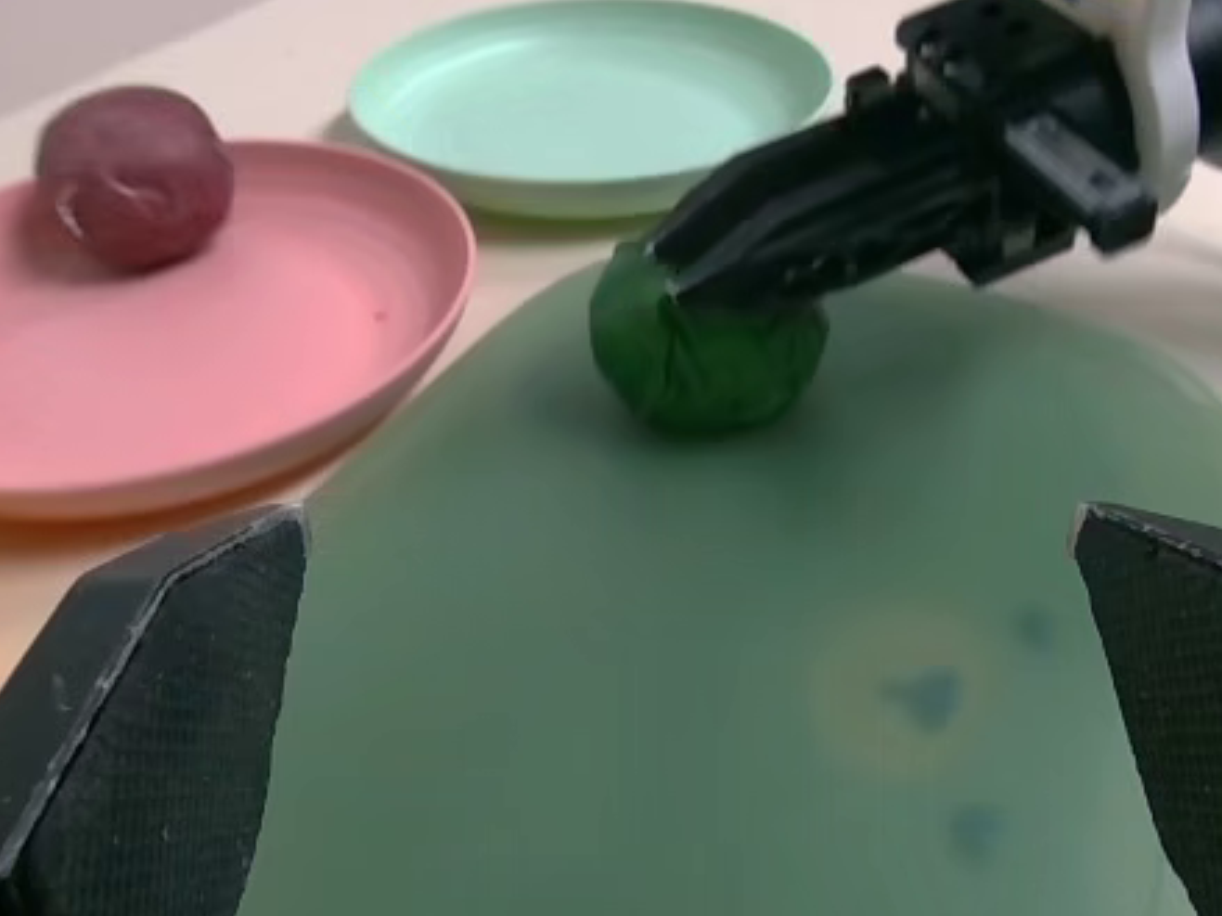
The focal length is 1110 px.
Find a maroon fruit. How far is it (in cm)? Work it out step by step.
Pixel: (129, 162)
Edges: (90, 94), (173, 261)
Apparent size = sqrt((173 - 90)^2 + (261 - 94)^2) = 186 px
True size ≈ 5.8 cm
Depth = focal length * true size / apparent size = 1110 * 5.8 / 186 = 34.6 cm
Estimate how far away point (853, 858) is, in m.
0.198
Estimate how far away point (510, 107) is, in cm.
46.5
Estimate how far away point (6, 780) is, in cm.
6.0
